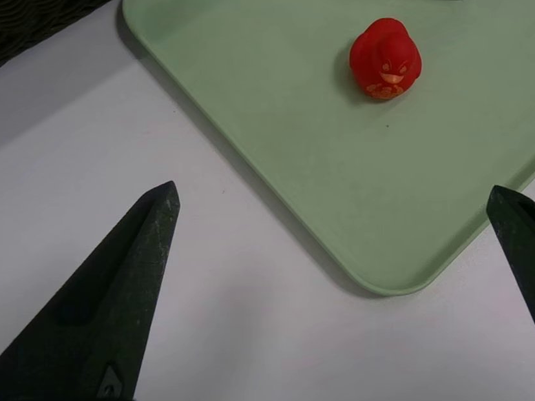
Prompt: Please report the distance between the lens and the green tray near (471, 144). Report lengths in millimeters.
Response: 274mm

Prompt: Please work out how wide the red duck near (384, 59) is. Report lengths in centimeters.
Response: 4.2cm

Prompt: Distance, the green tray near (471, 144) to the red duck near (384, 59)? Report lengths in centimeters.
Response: 8.3cm

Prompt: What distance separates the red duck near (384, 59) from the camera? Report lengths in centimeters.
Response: 24.5cm

